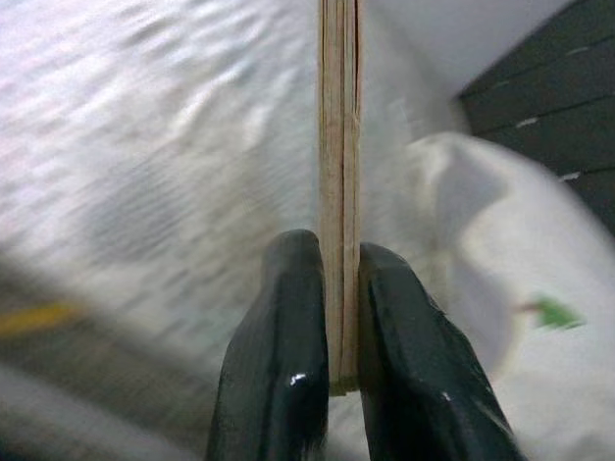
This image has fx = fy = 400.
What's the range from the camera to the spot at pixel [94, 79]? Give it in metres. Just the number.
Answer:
0.315
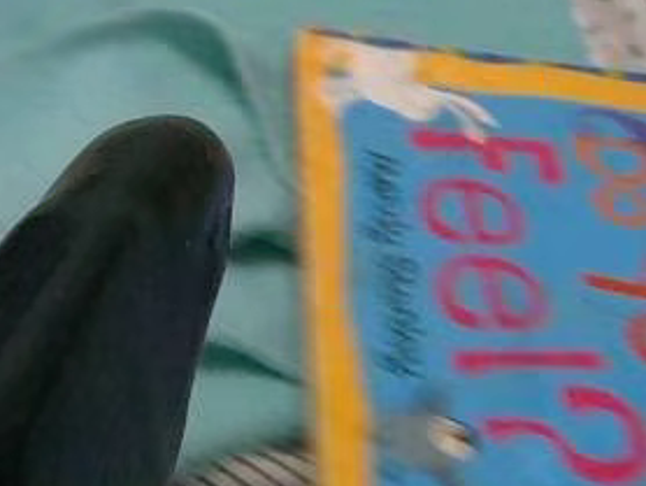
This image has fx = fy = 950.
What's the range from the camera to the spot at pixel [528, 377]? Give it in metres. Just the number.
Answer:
0.216
